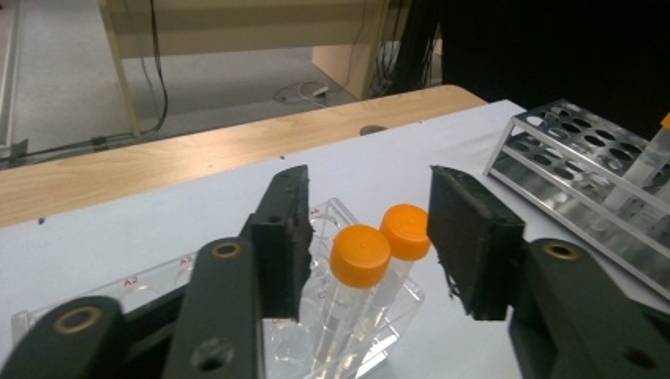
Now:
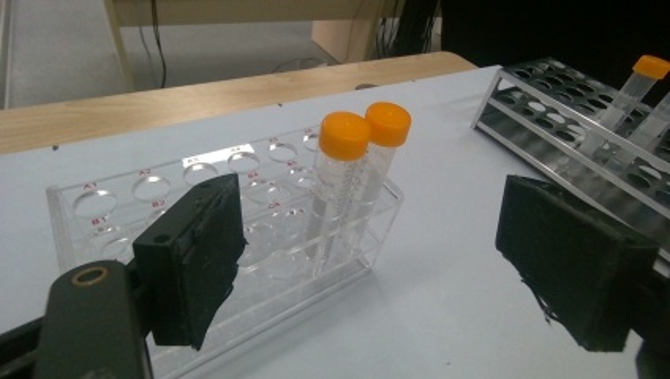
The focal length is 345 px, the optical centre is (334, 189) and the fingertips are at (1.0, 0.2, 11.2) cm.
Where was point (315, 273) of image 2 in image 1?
[324, 374]
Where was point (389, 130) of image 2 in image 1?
[409, 244]
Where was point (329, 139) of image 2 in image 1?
[343, 265]
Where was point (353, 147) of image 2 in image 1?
[370, 274]
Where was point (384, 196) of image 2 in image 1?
[403, 298]
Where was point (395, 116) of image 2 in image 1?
[416, 222]
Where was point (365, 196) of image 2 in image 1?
[382, 299]
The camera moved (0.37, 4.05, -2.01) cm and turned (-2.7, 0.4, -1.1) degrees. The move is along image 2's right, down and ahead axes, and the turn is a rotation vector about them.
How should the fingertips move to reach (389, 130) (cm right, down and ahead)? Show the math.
Match in image 1: (409, 244)
Lens distortion: small
Without the rotation = (409, 244) rotated by (2.7, -0.4, 1.1) degrees = (405, 229)
Shift in y = 229 - 130 = 99 px
Pixels from centre = 229 - 189 = 40 px
Depth = (focal length × move down - pixels from centre × move ahead) / shift = (345 × 4.05 - 40 × (-2.01)) / 99 = (1397.25 - (-80.4)) / 99 = 1477.65 / 99 = 14.9 cm
Right of the camera = (x - centre x) × depth / focal length = (389 - 334) × 14.9 / 345 = 2.4 cm
Down from the camera = (y - centre y) × depth / focal length = (130 - 189) × 14.9 / 345 = -2.5 cm
Offset = (right, down, depth) - fingertips = (2.4, -2.5, 14.9) - (1.0, 0.2, 11.2) = (1.4, -2.7, 3.7) cm
Would closing now pinch that exact spot? no
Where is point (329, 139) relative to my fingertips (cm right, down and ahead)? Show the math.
Match in image 1: (343, 265)
Lens distortion: small
Without the rotation = (343, 265) rotated by (2.7, -0.4, 1.1) degrees = (339, 248)
Shift in y = 248 - 139 = 109 px
Pixels from centre = 248 - 189 = 59 px
Depth = (focal length × move down - pixels from centre × move ahead) / shift = (345 × 4.05 - 59 × (-2.01)) / 109 = (1397.25 - (-118.59)) / 109 = 1515.84 / 109 = 13.9 cm
Right of the camera = (x - centre x) × depth / focal length = (329 - 334) × 13.9 / 345 = -0.2 cm
Down from the camera = (y - centre y) × depth / focal length = (139 - 189) × 13.9 / 345 = -2.0 cm
Offset = (right, down, depth) - fingertips = (-0.2, -2.0, 13.9) - (1.0, 0.2, 11.2) = (-1.2, -2.2, 2.7) cm
Would closing now pinch that exact spot? no
